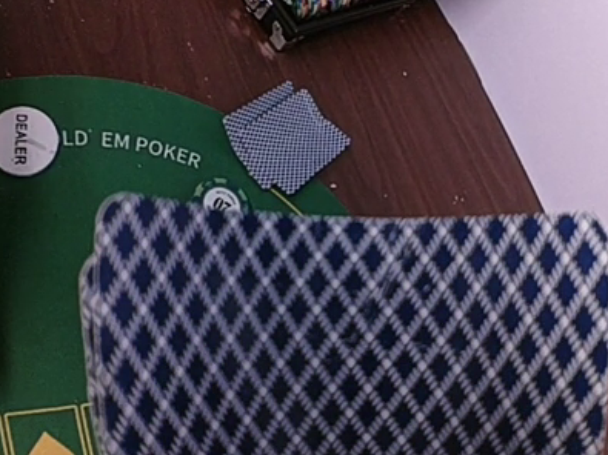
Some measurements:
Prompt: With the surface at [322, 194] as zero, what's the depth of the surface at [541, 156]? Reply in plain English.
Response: From the camera, the surface at [541, 156] is more distant than the surface at [322, 194] by 164 mm.

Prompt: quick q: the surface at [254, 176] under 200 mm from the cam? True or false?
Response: False

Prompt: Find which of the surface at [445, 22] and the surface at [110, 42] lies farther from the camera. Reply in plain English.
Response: From the camera's viewpoint, the farther of the surface at [445, 22] and the surface at [110, 42] is the surface at [445, 22].

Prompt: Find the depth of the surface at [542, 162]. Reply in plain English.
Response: The surface at [542, 162] sits 571 mm from the camera.

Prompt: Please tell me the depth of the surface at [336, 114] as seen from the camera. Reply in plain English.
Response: Along the camera's viewing axis, the surface at [336, 114] is 446 mm out.

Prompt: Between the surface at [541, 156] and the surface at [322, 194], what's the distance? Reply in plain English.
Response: The distance from the surface at [541, 156] to the surface at [322, 194] is 318 mm.

